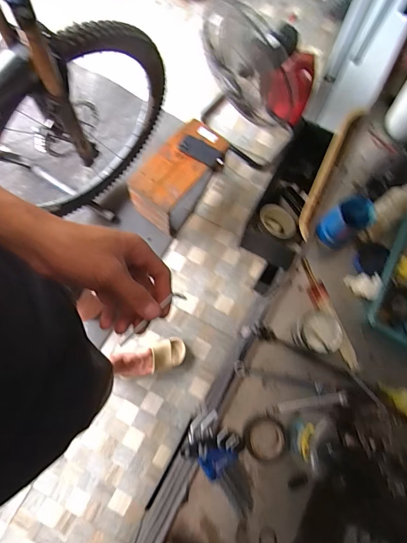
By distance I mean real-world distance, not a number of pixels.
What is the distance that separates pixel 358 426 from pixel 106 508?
113.1cm

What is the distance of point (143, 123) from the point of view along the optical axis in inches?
54.12

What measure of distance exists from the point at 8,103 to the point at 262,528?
938 mm

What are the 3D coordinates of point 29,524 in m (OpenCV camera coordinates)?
(-0.611, 0.889, 1.196)

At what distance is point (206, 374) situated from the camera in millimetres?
1337

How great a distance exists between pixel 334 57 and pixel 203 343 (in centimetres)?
123.7

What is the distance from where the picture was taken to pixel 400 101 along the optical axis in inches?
22.45

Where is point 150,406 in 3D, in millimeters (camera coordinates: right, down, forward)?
(-204, 522, 1318)

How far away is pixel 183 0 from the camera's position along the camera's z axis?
190.0 centimetres

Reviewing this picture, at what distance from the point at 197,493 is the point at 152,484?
941 millimetres

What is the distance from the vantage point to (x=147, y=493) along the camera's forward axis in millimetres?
1220

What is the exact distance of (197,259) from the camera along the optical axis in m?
1.492

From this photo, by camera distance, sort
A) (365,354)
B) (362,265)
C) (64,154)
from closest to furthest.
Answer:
(365,354) < (362,265) < (64,154)

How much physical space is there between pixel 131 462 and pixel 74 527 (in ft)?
0.939

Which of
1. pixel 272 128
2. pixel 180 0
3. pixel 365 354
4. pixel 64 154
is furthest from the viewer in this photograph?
pixel 180 0

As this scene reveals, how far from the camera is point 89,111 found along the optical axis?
115.2 cm

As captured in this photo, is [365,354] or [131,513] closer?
[365,354]

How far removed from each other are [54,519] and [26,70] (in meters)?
1.399

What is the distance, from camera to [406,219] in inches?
20.95

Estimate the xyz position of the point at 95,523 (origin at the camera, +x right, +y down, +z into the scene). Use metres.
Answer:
(-0.384, 0.896, 1.209)

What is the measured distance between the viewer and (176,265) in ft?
4.859

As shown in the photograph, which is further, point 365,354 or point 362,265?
point 362,265

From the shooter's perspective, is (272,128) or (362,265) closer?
(362,265)
